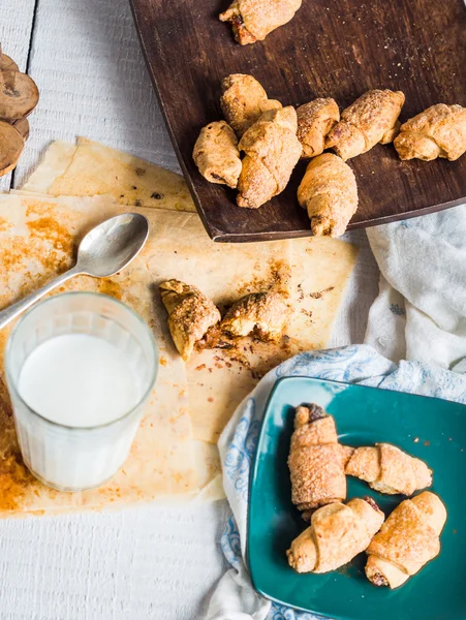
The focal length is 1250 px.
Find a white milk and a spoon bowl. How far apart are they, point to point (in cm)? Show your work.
White milk: at (78, 404), depth ≈ 63.2 cm
Spoon bowl: at (112, 245), depth ≈ 75.0 cm
Offset across the image ≈ 8.6 cm
Depth offset = 75.0 − 63.2 = 11.8 cm
Straight-line distance = √(offset across the image² + depth offset²) = √(8.6² + 11.8²) = 14.6 cm
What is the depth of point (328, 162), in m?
0.74
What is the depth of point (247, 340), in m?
0.75
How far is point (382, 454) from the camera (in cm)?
70.1
